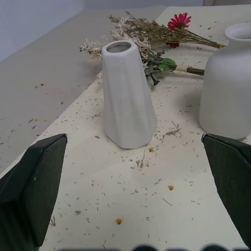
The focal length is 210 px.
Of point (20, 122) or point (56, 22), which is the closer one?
point (20, 122)

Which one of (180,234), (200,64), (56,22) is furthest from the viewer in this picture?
(56,22)

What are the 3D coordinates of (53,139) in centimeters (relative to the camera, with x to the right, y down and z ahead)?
(-3.2, 0.6, 8.9)

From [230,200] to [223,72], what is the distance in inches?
7.55

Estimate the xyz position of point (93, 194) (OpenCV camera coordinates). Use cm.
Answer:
(-4.1, 8.8, 25.8)

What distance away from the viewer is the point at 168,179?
259 mm

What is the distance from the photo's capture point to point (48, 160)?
7.7 cm

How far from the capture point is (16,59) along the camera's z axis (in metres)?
0.62

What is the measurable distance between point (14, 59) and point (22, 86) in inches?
8.04

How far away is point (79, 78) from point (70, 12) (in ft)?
1.69

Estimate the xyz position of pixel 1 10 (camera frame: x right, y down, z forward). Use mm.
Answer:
(-371, -345, 590)

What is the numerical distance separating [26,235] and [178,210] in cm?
19.8

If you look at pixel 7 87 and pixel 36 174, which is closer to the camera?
pixel 36 174

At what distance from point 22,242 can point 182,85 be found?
378mm

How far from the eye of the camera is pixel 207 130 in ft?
0.98

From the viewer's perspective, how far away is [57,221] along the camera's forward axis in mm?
239

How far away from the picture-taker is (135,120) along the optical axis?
263 millimetres

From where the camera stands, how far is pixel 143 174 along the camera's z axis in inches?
10.63

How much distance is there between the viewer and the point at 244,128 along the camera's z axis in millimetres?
276

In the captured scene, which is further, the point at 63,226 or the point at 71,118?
the point at 71,118

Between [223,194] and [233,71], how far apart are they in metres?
0.18

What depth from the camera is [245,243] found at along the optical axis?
0.07 meters

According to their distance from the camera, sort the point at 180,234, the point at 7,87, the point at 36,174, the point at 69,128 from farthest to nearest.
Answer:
the point at 7,87 > the point at 69,128 > the point at 180,234 > the point at 36,174
